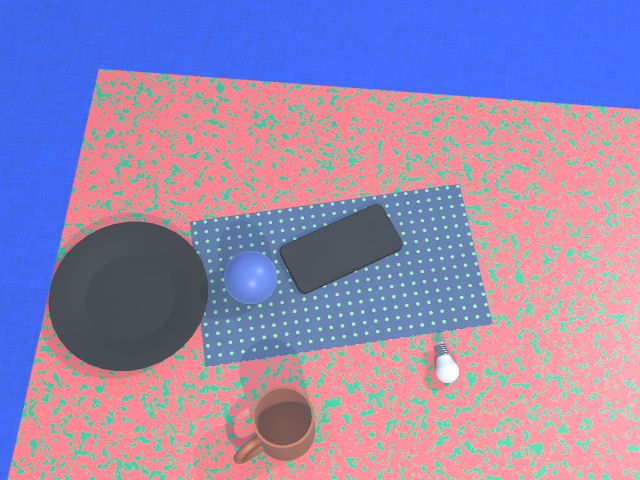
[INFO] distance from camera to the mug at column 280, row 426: 1.13 m
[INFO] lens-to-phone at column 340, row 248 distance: 1.22 m
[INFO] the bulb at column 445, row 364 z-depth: 1.14 m
